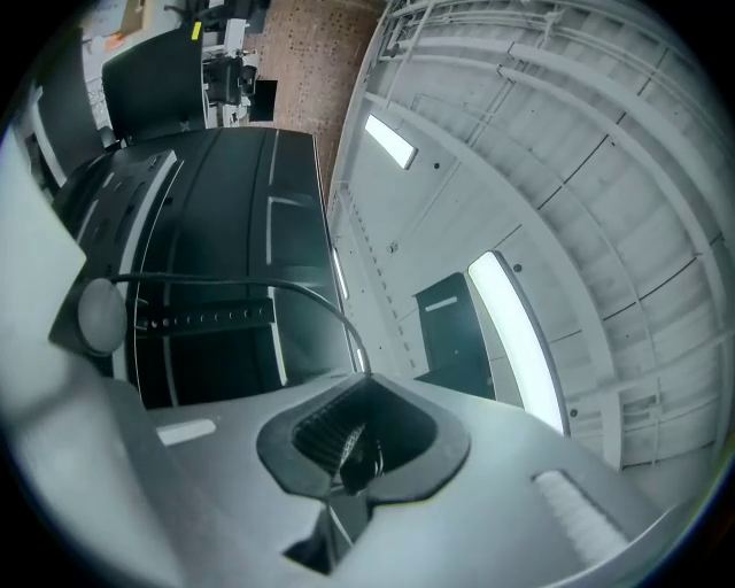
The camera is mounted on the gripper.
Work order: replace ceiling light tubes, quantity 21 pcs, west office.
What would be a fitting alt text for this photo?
A fisheye view of an indoor workspace with dark panels, a white ceiling and a pale device in the foreground.
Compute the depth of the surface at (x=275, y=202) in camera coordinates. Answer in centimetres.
24.5 cm
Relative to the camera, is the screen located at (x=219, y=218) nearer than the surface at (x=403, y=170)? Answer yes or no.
yes
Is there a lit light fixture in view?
Yes, there is.
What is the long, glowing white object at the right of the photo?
It is a lit ceiling light.
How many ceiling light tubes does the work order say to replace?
21 pcs
